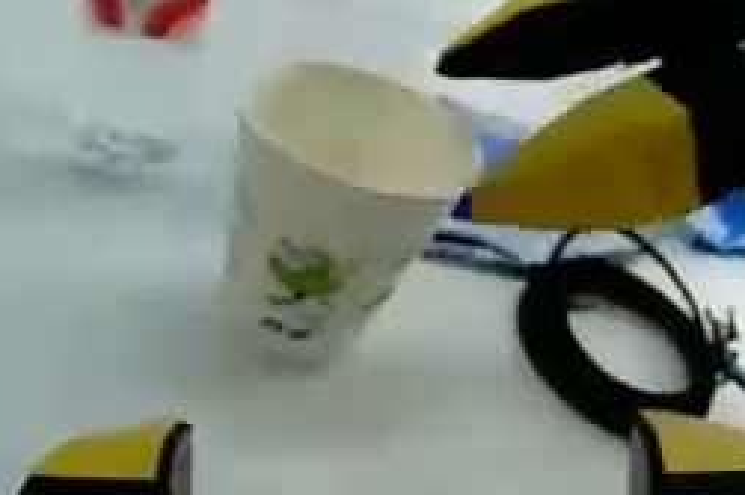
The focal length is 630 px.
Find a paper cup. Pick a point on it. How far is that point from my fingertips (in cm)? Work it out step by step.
Where the fingertips would meet: at (379, 402), depth ≈ 12.4 cm
Paper cup: at (313, 274), depth ≈ 17.3 cm
Forward = object depth − fingertip depth = 17.3 − 12.4 = 4.9 cm
Right of the fingertips ≈ -1.9 cm
Down from the fingertips ≈ -1.9 cm
Distance = √(forward² + right² + down²) = √(4.9² + (-1.9)² + (-1.9)²) = 5.6 cm
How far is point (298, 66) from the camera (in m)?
0.192
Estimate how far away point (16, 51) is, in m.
0.283
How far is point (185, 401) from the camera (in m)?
0.172
